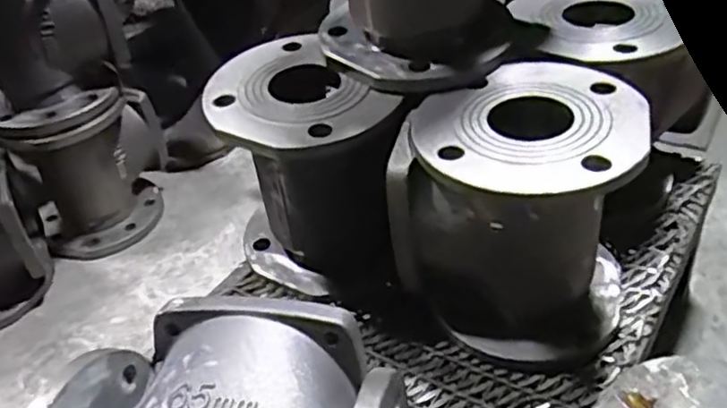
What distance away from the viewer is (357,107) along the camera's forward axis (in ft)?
1.843

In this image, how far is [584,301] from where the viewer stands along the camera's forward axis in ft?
1.950

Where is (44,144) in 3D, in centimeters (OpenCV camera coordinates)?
(-43.5, -8.1, 91.4)

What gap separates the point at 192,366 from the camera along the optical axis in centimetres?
42.6

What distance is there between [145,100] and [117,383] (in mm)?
693

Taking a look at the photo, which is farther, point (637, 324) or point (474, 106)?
point (637, 324)

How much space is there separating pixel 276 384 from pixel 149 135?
75.8 centimetres

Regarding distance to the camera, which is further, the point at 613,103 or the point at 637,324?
the point at 637,324

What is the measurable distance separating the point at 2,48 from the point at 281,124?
2.073 ft

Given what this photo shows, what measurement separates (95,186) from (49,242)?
12.1 centimetres

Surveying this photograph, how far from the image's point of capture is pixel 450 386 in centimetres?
57.5

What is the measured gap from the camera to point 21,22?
0.901 meters

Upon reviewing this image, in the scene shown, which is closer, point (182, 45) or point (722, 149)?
point (722, 149)

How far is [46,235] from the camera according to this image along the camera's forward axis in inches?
40.89

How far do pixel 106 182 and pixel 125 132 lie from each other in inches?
3.29

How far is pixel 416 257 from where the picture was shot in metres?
0.566

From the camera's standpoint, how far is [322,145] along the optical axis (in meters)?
0.539

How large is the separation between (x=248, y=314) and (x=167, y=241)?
64.2 centimetres

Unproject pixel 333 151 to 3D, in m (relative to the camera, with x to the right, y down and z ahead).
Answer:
(-0.024, -0.042, 0.544)

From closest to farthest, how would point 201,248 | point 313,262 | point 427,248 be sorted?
point 427,248
point 313,262
point 201,248

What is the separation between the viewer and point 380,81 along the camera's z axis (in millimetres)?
569

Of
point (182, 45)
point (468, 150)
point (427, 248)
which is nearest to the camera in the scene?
point (468, 150)

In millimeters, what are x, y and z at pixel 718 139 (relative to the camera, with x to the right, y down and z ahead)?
(584, -107, 1102)
